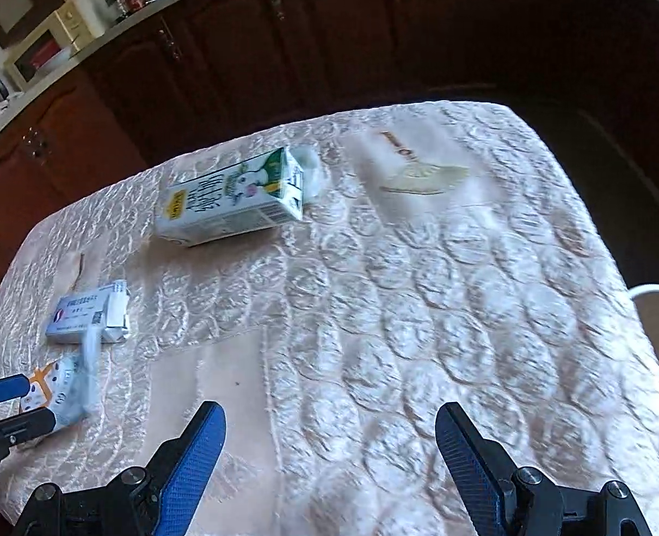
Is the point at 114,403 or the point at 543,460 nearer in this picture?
the point at 543,460

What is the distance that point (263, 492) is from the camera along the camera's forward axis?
0.141m

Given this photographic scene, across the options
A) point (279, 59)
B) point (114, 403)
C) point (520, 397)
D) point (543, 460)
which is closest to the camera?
point (543, 460)

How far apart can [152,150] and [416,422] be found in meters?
1.515

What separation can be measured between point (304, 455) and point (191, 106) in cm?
135.2

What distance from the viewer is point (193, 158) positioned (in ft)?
1.240

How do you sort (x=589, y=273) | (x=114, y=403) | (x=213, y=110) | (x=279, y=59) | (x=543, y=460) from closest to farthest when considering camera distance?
1. (x=543, y=460)
2. (x=589, y=273)
3. (x=114, y=403)
4. (x=279, y=59)
5. (x=213, y=110)

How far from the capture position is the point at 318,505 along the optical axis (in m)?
0.131

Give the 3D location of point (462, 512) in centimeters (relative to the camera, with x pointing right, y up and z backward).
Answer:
(6.1, -10.5, -11.1)

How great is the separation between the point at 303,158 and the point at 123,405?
239mm

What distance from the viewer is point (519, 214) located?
8.36 inches

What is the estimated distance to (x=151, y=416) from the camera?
0.184 meters

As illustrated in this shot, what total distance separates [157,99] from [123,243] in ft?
3.622

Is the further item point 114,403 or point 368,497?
point 114,403

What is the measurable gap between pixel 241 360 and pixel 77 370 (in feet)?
0.512

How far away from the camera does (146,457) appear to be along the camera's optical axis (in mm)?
164

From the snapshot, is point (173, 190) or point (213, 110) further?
point (213, 110)

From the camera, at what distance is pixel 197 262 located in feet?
0.862

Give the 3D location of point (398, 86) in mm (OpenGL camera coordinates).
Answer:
(267, 722, -1162)

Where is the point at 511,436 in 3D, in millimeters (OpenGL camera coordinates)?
(89, -77, -129)

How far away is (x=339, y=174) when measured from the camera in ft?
0.931

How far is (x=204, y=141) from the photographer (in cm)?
129.0

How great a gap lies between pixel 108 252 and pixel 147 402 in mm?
206
